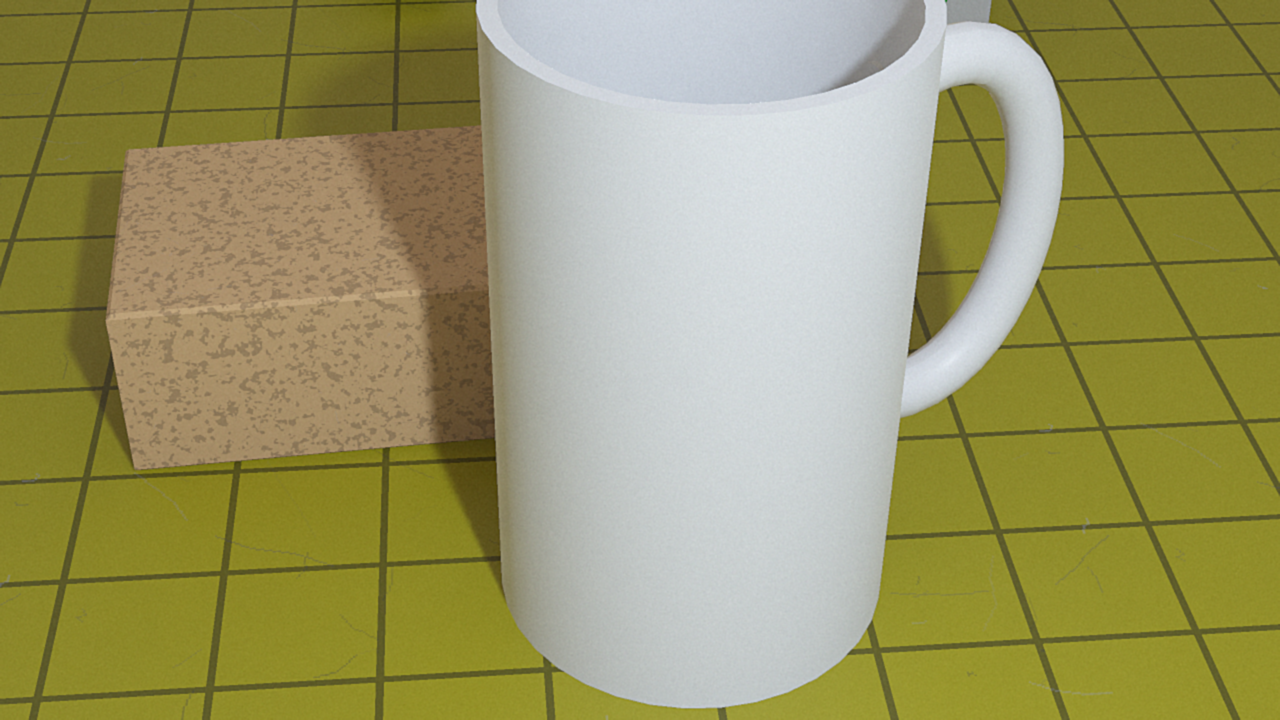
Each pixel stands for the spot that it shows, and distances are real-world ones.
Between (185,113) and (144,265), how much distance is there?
129 mm

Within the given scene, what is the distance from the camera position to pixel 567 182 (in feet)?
0.852

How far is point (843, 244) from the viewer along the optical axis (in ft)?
0.867

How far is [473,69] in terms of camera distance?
48.9 cm

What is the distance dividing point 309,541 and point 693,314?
0.112m

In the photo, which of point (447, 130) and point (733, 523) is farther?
point (447, 130)

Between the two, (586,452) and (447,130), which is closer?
(586,452)

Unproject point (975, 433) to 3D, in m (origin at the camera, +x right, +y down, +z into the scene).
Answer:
(0.066, 0.014, 0.371)

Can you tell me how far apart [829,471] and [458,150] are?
0.130m

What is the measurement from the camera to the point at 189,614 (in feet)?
1.079

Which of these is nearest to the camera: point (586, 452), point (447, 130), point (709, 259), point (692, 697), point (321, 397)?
point (709, 259)

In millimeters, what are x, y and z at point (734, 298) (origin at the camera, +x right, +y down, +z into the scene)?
(13, -9, 263)

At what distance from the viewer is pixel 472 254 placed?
355mm

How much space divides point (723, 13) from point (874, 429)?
72 millimetres

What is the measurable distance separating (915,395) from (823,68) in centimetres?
6.4

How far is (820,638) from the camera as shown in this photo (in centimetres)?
31.3

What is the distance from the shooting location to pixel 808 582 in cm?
30.2

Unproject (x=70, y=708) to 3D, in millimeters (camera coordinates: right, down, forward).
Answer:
(-94, 57, 311)

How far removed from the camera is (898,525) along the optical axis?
350 millimetres

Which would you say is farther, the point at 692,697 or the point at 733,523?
the point at 692,697

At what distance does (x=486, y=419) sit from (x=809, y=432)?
99mm

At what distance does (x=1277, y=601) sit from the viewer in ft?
1.097

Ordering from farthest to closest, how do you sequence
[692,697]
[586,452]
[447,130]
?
[447,130] → [692,697] → [586,452]
